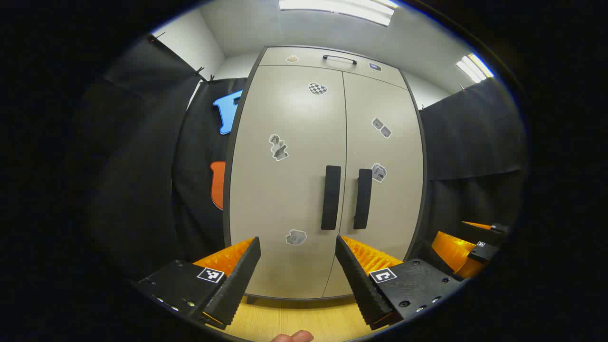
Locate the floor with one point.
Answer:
(294, 318)

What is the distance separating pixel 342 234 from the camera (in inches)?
11.98

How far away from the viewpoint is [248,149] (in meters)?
0.296

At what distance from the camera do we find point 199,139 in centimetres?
64.5

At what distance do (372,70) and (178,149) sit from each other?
93.8 cm

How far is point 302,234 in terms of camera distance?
297 mm

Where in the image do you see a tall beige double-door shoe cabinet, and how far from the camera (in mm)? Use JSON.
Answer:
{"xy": [304, 142], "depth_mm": 308}

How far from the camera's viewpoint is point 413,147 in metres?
0.327

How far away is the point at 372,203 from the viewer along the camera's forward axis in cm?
31.2

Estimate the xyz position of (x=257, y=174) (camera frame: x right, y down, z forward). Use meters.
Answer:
(-0.092, 0.003, 0.296)

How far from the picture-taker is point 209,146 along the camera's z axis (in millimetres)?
663

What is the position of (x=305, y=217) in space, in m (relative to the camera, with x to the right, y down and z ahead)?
(0.004, 0.104, 0.300)

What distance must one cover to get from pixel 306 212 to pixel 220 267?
0.770 ft

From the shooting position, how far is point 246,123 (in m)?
0.297

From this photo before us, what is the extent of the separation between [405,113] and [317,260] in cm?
50.0

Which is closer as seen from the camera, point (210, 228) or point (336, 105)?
point (336, 105)

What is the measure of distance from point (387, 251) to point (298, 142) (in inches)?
15.28

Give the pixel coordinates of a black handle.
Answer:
[339,59]

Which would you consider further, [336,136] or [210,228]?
[210,228]
